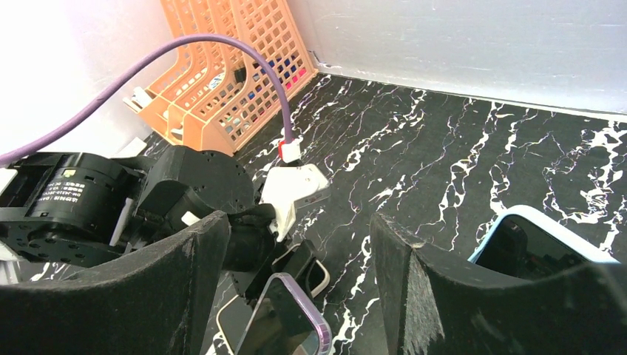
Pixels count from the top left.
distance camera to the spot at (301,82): 690 millimetres
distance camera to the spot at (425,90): 551 millimetres
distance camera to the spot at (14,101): 648 millimetres
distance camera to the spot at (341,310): 378 millimetres
